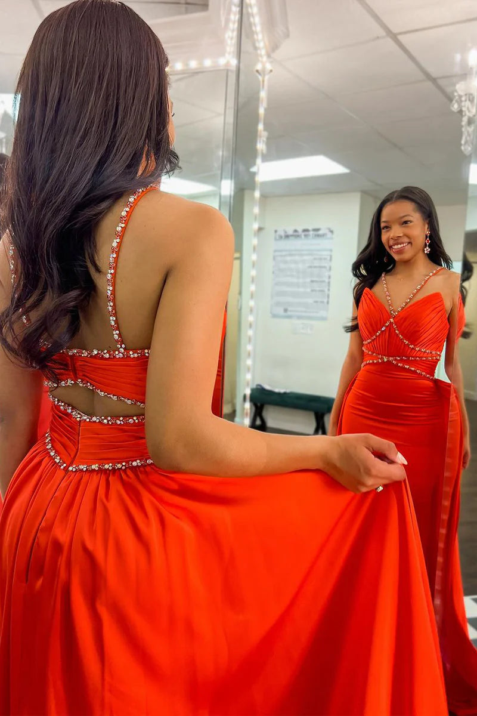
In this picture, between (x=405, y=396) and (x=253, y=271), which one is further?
(x=253, y=271)

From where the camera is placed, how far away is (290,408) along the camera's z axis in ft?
7.72

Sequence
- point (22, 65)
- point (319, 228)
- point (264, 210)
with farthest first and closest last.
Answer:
point (264, 210) → point (319, 228) → point (22, 65)

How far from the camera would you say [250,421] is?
2699 millimetres

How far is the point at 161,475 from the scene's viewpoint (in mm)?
789

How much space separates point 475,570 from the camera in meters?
1.45

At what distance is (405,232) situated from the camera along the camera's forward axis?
1.26m

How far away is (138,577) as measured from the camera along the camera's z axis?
0.70m

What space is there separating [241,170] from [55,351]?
180cm

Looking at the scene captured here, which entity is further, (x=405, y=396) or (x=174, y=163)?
(x=405, y=396)

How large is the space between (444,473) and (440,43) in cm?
110

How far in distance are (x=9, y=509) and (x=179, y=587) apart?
329 mm

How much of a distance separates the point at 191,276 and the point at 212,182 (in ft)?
6.33

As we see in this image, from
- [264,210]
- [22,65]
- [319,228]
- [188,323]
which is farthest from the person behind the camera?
[264,210]

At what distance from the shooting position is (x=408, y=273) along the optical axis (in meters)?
1.24

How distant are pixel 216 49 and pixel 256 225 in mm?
833

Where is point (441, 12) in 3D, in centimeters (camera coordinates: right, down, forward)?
(50, -85, 123)

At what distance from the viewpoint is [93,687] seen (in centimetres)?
68

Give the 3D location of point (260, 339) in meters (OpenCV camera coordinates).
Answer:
(0.11, -0.09, 2.51)

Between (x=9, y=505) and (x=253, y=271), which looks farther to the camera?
(x=253, y=271)

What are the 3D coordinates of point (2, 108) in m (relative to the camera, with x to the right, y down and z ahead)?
(-1.23, -1.29, 2.60)

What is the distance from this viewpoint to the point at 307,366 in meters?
2.11

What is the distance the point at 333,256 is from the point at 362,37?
2.05 feet
